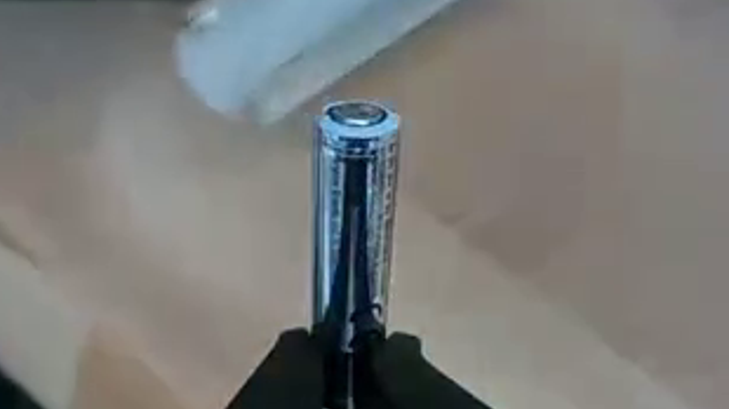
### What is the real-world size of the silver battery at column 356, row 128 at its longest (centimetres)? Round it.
My estimate is 3 centimetres.

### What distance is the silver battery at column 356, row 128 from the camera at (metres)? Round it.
The silver battery at column 356, row 128 sits about 0.09 metres away.

